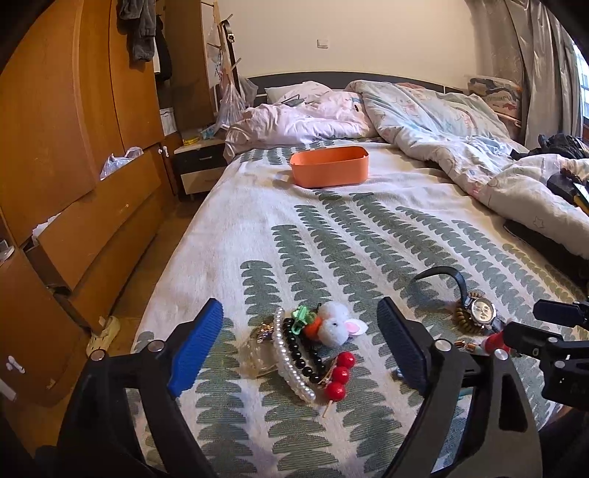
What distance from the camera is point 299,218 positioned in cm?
44.0

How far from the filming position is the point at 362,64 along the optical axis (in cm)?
135.9

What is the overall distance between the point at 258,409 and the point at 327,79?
1890mm

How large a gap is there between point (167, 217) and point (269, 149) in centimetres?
96.0

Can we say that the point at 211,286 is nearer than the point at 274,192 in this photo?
Yes

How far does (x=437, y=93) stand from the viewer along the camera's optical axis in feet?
4.19

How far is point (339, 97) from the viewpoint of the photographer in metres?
1.06

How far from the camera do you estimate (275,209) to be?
1.513 feet

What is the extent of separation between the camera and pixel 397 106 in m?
0.99

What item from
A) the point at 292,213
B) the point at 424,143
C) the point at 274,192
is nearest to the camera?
the point at 292,213

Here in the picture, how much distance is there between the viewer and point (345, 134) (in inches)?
37.56

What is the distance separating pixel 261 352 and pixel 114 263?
90.3 cm

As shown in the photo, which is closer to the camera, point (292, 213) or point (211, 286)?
point (211, 286)

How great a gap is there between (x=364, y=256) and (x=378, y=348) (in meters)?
0.15

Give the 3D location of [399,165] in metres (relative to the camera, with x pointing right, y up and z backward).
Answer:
(0.338, 0.242, -0.659)

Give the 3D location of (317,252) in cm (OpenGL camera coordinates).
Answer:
(3.3, -1.9, -35.0)

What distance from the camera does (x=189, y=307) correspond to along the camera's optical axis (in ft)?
0.88

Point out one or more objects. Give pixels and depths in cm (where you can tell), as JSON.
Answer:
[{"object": "pearl strand", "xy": [291, 364]}, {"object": "rumpled quilt", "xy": [460, 140]}, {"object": "orange bin", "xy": [330, 171], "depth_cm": 51.6}, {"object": "red berry clip", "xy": [341, 375], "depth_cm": 17.2}, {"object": "white bunny hair tie", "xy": [337, 324]}]
